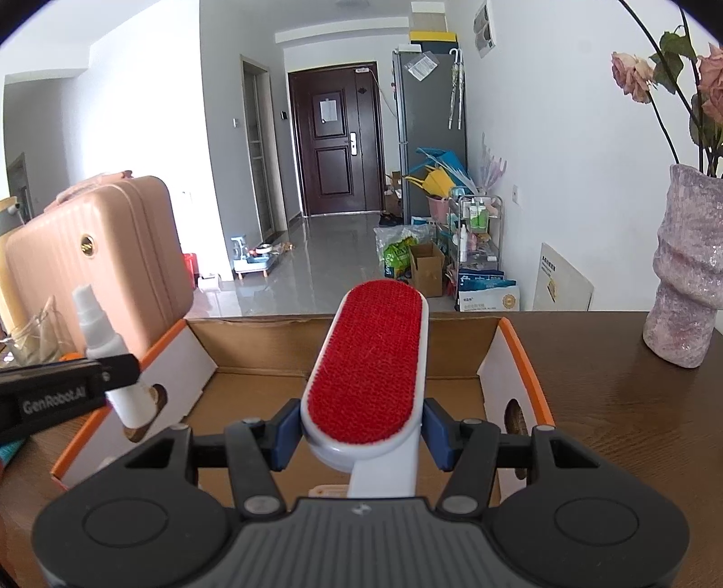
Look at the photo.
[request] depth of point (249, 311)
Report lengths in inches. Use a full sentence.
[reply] From the viewpoint of this photo, point (249, 311) is 88.8 inches away.
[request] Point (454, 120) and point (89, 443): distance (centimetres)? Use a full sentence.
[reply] The straight-line distance between point (454, 120) and point (89, 443) is 290.8 centimetres.
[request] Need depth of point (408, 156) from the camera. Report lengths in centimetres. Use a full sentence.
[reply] From the lens, point (408, 156) is about 248.1 centimetres away.
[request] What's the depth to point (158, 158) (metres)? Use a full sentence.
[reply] Point (158, 158) sits 2.126 metres from the camera.
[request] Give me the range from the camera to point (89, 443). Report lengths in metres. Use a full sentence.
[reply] The distance between the lens and point (89, 443) is 0.184 metres.
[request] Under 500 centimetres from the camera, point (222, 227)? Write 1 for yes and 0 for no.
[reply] 1
